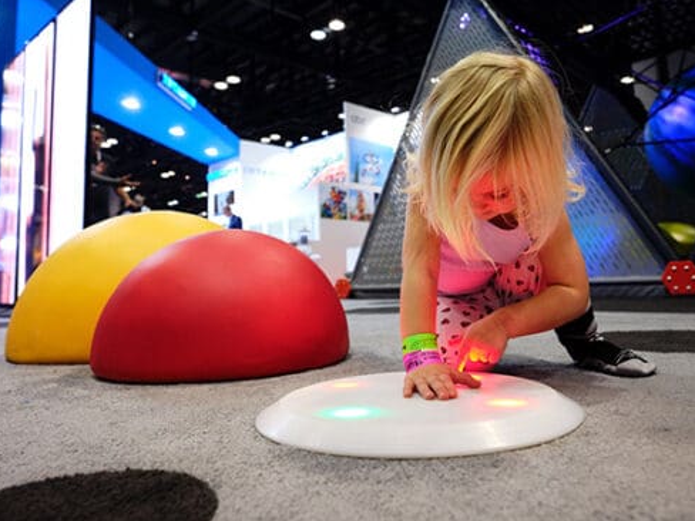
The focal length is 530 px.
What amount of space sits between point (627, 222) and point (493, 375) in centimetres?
189

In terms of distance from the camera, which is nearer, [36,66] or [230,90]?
[36,66]

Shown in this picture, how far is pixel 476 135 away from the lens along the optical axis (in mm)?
921

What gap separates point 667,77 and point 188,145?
774cm

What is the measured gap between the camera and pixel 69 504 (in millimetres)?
647

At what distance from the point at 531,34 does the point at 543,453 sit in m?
3.86

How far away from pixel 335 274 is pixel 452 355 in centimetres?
604

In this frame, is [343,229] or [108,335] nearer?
[108,335]

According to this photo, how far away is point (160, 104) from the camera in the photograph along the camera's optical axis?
8.10 meters

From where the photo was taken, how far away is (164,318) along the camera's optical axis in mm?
1352

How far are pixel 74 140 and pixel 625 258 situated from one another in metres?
3.72

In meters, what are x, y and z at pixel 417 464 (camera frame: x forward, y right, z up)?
(0.68, 0.09, -0.25)

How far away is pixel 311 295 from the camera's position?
152 cm

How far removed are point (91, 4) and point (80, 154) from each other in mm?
1070

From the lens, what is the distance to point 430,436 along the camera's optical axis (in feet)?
2.35

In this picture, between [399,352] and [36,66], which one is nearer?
[399,352]

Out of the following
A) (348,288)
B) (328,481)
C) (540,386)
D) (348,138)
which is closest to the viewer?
(328,481)

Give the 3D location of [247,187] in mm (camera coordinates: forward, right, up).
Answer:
(8822, -1619, 1219)

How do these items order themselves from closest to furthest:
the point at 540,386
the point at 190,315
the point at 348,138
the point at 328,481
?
the point at 328,481 → the point at 540,386 → the point at 190,315 → the point at 348,138

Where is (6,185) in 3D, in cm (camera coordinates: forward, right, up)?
(517, -312, 71)

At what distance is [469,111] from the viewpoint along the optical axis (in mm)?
923

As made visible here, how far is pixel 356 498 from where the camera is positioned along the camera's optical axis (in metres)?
0.60

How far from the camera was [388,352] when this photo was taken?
1.76 meters
